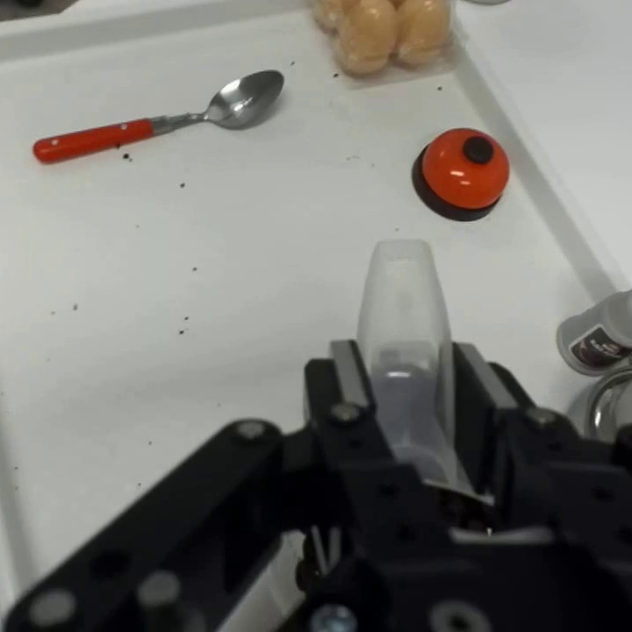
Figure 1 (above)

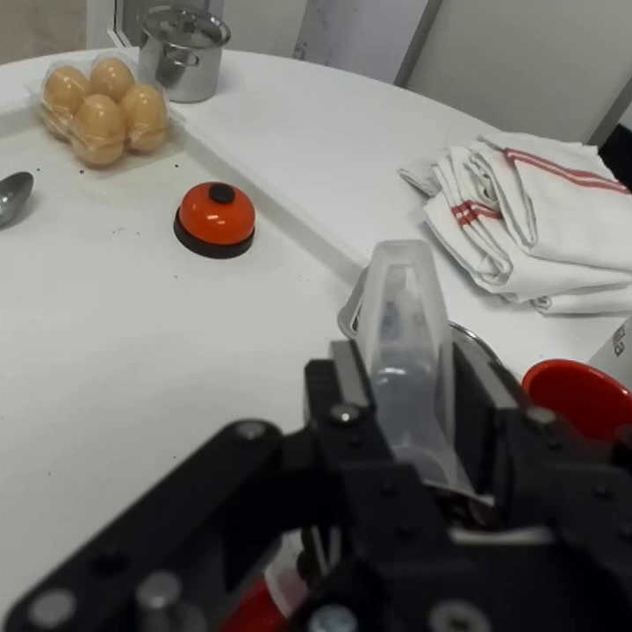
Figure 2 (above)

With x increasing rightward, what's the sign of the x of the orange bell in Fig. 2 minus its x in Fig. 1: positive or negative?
negative
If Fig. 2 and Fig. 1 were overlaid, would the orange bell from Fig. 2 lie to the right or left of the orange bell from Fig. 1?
left
